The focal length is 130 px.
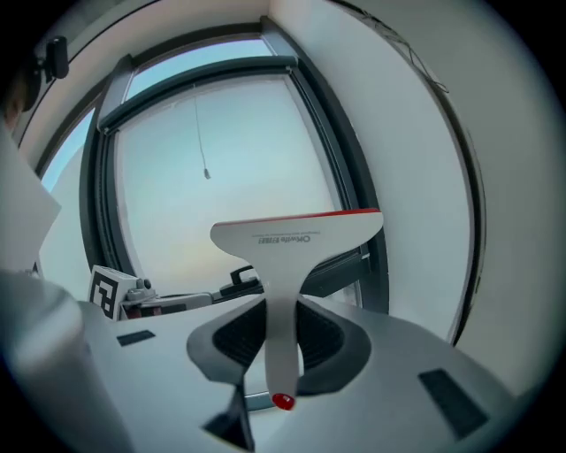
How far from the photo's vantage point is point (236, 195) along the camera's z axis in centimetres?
38.8

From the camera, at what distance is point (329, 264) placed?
37.9 cm

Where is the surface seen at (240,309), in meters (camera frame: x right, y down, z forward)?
(-0.027, 0.052, 0.077)

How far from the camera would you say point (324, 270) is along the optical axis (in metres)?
0.371

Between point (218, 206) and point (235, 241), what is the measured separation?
32.9cm

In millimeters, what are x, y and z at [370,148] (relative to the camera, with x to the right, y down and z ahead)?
(248, -230, 312)

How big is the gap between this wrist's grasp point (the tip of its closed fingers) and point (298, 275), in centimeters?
3.0

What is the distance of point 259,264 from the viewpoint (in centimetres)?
9.7

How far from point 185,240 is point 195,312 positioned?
0.391 meters

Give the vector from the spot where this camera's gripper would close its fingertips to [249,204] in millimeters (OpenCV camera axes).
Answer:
(-95, -124, 289)

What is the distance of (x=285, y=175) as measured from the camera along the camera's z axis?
1.347ft

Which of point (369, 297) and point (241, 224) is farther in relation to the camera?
point (369, 297)

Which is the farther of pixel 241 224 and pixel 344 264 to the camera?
pixel 344 264

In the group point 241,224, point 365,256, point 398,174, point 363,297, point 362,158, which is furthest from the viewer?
point 363,297

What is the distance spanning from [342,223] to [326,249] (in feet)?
0.075

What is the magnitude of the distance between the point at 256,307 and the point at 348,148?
0.434 meters

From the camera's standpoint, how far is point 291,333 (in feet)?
0.275

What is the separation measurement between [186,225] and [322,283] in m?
0.452

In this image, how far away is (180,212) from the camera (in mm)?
360

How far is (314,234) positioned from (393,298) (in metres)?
0.526

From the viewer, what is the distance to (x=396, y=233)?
0.324 m

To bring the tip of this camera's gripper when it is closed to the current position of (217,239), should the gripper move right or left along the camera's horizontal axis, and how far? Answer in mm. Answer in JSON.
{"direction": "left", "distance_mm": 47}

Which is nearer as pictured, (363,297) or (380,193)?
(380,193)

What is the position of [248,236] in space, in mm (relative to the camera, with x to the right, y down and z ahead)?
(-28, 7, 102)

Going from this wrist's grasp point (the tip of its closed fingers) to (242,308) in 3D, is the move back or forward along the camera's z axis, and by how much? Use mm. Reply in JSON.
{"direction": "back", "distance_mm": 29}

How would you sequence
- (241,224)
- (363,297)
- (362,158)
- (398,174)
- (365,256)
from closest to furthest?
(241,224)
(398,174)
(362,158)
(365,256)
(363,297)

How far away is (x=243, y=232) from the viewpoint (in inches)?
4.08
